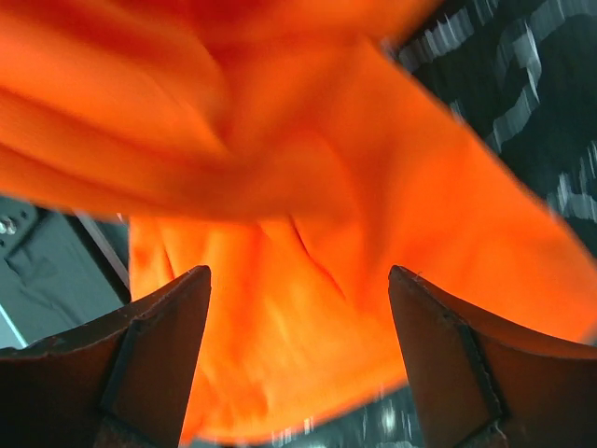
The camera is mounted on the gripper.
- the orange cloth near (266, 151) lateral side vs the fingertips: Left.
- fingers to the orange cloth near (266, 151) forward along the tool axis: 0.076 meters.
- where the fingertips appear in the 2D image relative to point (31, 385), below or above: Above.
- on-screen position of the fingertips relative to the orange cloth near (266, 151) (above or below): Below.
